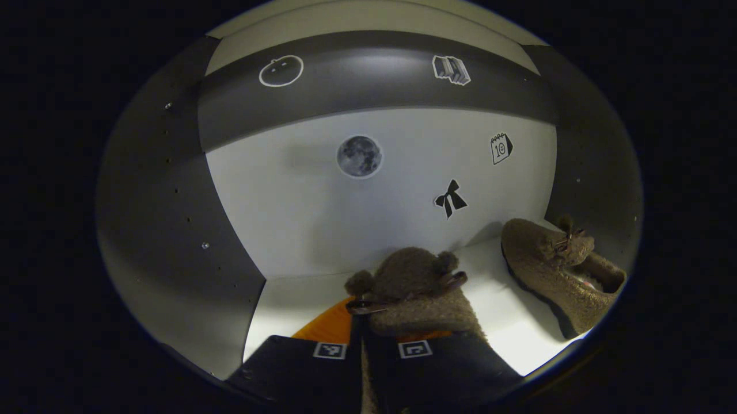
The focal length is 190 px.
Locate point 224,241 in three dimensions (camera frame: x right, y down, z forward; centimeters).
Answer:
(-15.3, 3.8, 15.0)

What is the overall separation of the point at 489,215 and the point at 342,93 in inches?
8.81

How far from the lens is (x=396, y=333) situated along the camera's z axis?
0.253 ft

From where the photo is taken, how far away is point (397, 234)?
193 millimetres

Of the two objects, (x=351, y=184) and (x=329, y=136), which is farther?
(x=351, y=184)

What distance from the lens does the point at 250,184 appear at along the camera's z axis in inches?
5.75

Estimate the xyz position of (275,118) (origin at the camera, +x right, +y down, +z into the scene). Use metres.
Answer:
(-0.078, -0.087, 0.122)

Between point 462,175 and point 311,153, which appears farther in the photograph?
point 462,175

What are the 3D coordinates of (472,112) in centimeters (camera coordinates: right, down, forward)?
(10.2, -10.8, 13.6)

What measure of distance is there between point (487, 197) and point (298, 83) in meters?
0.236

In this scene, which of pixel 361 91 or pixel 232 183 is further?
pixel 232 183

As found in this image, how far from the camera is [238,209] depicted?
0.513 feet

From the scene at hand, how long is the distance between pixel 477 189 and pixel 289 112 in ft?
0.672

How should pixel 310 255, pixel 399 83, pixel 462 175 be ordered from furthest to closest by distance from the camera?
pixel 310 255
pixel 462 175
pixel 399 83

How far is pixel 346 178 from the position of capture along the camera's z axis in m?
0.157

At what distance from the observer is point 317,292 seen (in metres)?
0.200

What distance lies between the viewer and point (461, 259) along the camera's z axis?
219mm

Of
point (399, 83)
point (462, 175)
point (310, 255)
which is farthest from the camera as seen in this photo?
point (310, 255)

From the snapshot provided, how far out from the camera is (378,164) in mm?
155

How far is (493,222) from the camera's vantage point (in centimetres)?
20.8

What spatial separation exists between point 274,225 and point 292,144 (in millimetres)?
94

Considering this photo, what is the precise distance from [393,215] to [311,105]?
13.8 centimetres

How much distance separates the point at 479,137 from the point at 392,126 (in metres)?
0.093
